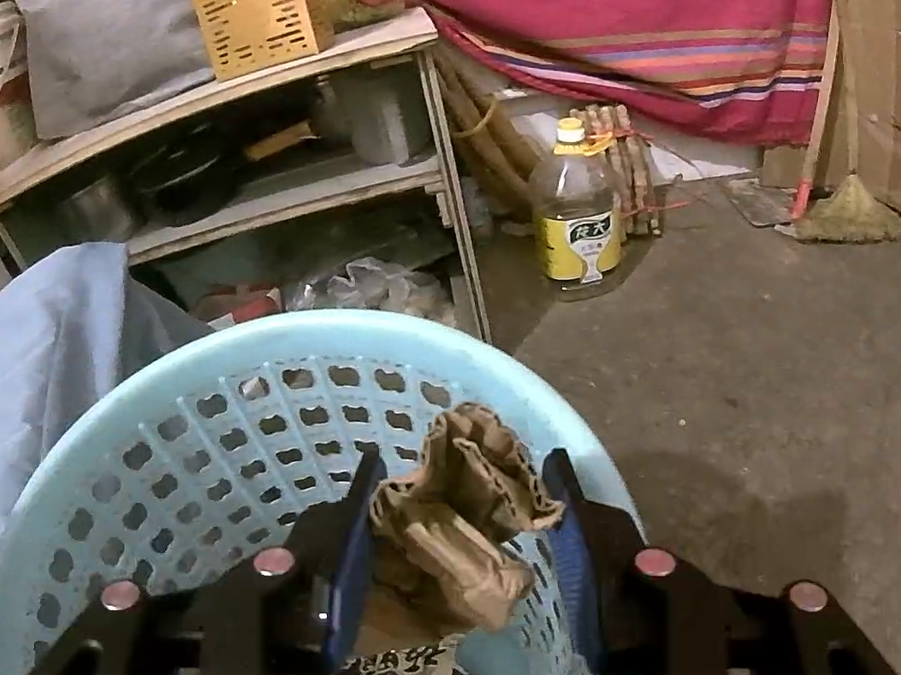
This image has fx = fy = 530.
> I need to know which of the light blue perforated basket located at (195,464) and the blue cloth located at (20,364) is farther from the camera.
The more distant is the blue cloth.
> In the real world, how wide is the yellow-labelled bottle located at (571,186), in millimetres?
Best guess: 153 mm.
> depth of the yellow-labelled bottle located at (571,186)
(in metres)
Roughly 0.878 m.
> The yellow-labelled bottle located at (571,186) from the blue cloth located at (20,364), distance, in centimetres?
I get 82.8 cm.
